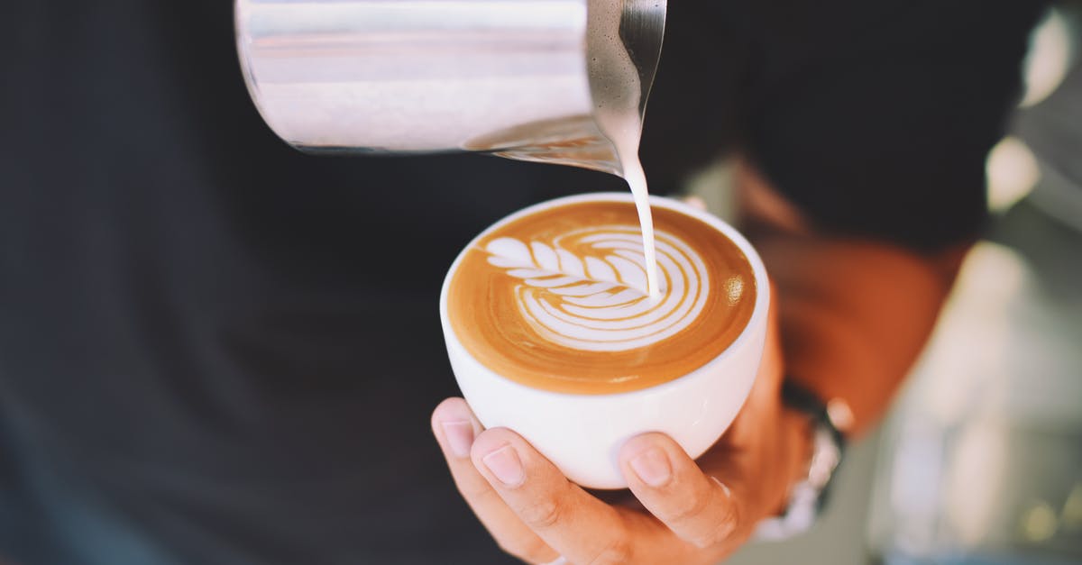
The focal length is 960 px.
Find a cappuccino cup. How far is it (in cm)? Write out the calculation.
Location: (605, 329)
Edge pixels: (445, 332), (764, 326)
Apparent size = sqrt((764 - 445)**2 + (332 - 326)**2) = 319 px
True size ~ 10.0 cm
Depth = focal length * true size / apparent size = 960 * 10.0 / 319 = 30.1 cm
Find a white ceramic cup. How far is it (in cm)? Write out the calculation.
Location: (615, 414)
Edge pixels: (475, 410), (761, 355)
Apparent size = sqrt((761 - 475)**2 + (410 - 355)**2) = 291 px
True size ~ 8.5 cm
Depth = focal length * true size / apparent size = 960 * 8.5 / 291 = 28.0 cm
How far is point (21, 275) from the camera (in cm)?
43.4
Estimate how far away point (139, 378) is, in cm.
43.5
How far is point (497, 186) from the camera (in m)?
0.438
